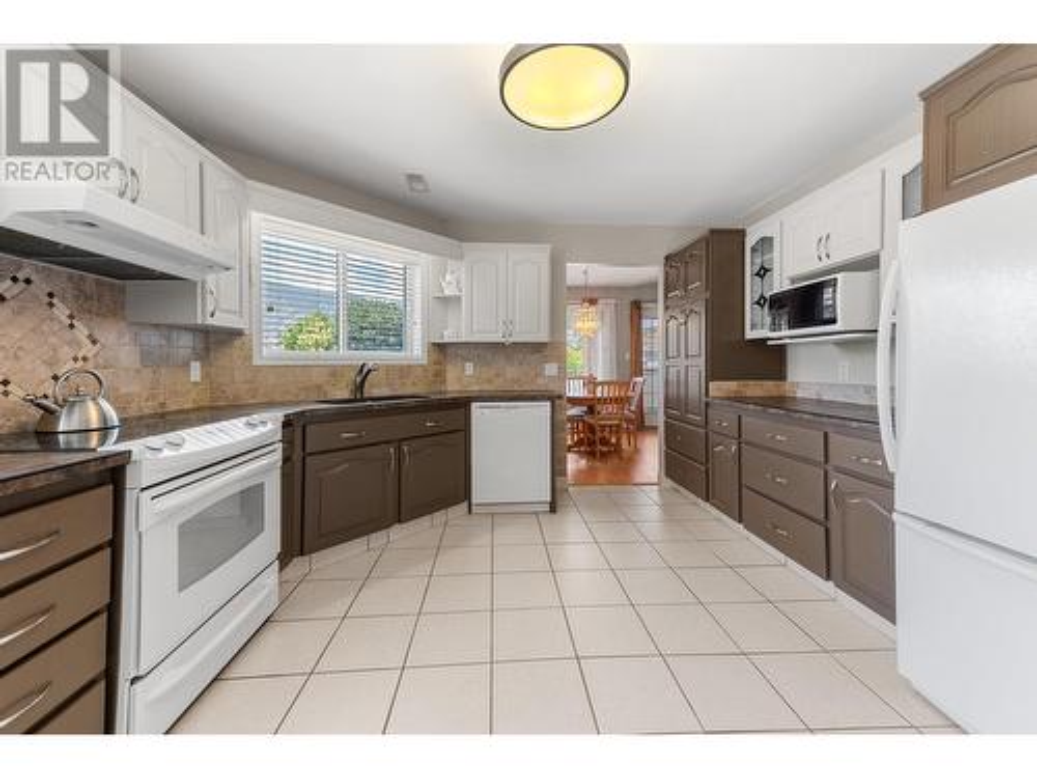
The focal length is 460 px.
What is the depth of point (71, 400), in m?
1.634
